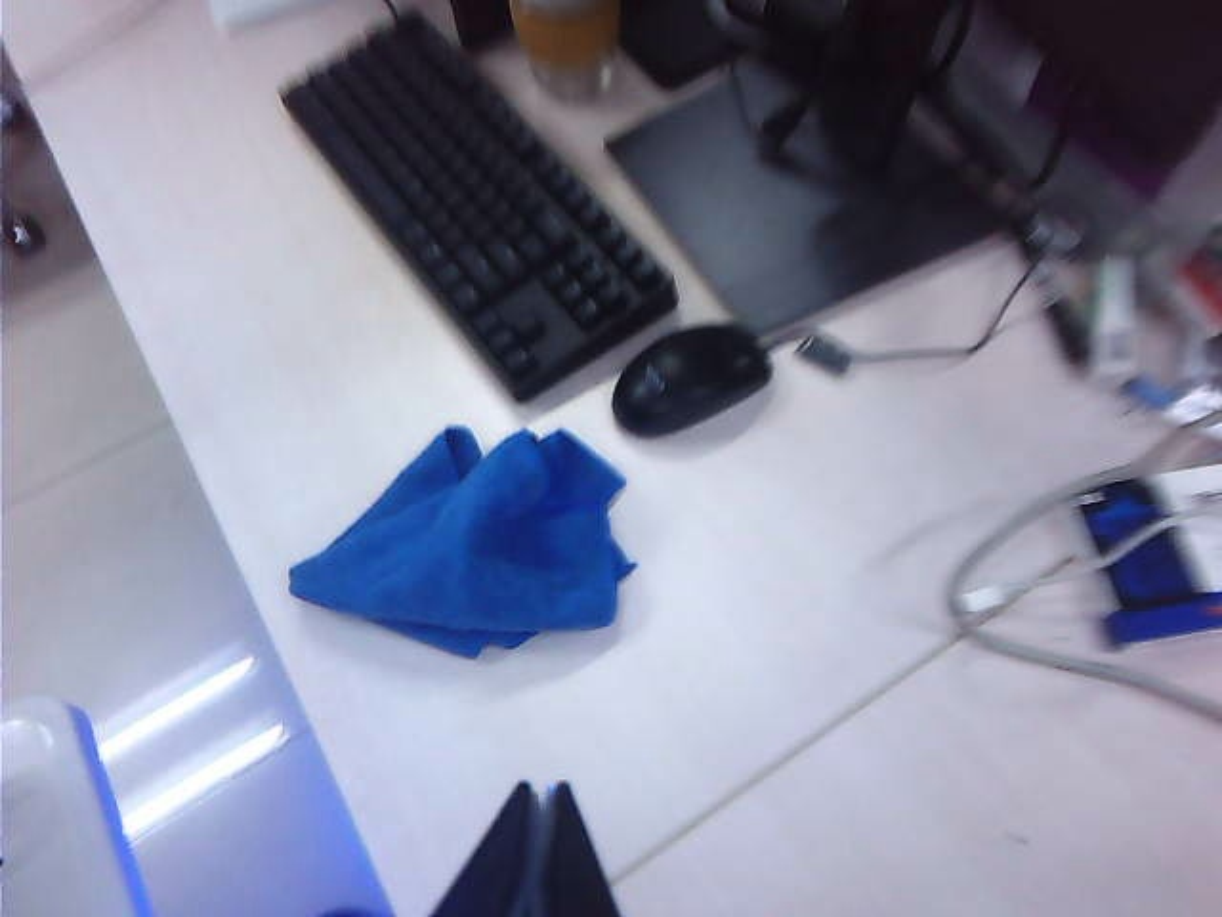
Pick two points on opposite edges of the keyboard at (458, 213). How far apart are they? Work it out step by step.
Real span ~ 13.5 cm
Endpoints: (403, 258), (545, 145)
Span in the image = sqrt((545 - 403)**2 + (258 - 145)**2) = 181 px
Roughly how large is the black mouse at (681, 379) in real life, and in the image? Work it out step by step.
Real span ~ 10.9 cm
Endpoints: (614, 413), (759, 341)
Span in the image = sqrt((759 - 614)**2 + (413 - 341)**2) = 162 px
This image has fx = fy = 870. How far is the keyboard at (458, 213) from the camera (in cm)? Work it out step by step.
Distance from the camera = focal length * real span / span in the image = 870 * 13.5 / 181 = 64.9 cm
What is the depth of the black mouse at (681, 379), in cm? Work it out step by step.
Distance from the camera = focal length * real span / span in the image = 870 * 10.9 / 162 = 58.5 cm
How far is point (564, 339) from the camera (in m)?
0.582
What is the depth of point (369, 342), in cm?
62.2
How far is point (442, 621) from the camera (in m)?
0.492
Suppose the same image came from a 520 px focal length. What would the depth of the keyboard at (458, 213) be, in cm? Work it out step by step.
Distance from the camera = focal length * real span / span in the image = 520 * 13.5 / 181 = 38.8 cm
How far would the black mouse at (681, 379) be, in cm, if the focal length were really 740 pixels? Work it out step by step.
Distance from the camera = focal length * real span / span in the image = 740 * 10.9 / 162 = 49.8 cm
